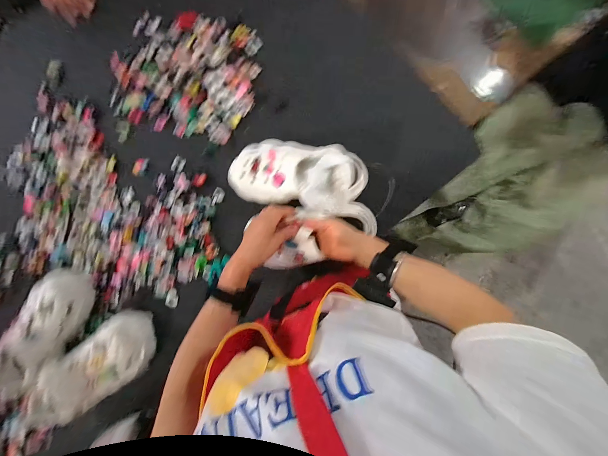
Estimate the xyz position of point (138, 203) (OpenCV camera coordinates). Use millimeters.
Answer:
(-393, -57, 629)

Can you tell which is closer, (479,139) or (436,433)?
(436,433)

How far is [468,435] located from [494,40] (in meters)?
0.859

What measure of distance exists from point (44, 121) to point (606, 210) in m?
2.125

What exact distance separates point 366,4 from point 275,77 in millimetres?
295

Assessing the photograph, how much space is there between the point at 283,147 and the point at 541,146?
0.677m

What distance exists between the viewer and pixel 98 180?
64.1 cm

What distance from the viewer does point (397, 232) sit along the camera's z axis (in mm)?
757

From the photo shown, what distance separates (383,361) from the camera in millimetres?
229

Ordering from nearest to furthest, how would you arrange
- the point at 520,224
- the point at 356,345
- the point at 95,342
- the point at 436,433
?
the point at 436,433, the point at 356,345, the point at 95,342, the point at 520,224

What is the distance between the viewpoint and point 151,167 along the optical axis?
619 mm

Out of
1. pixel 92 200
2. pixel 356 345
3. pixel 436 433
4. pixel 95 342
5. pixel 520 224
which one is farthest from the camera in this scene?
pixel 520 224

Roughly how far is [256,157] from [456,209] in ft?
1.892

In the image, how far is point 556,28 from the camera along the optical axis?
2.131 feet

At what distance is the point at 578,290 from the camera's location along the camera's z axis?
1300 mm

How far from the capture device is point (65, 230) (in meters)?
0.636

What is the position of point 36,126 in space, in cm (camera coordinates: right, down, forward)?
(-65.0, -24.8, 64.3)

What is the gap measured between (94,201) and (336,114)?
0.617 meters

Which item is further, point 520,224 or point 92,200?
point 520,224

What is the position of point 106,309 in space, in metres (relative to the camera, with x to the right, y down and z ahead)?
(-0.466, 0.191, 0.627)

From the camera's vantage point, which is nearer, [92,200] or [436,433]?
[436,433]

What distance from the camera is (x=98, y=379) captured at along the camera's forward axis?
1.808ft

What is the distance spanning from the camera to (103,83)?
2.251 feet
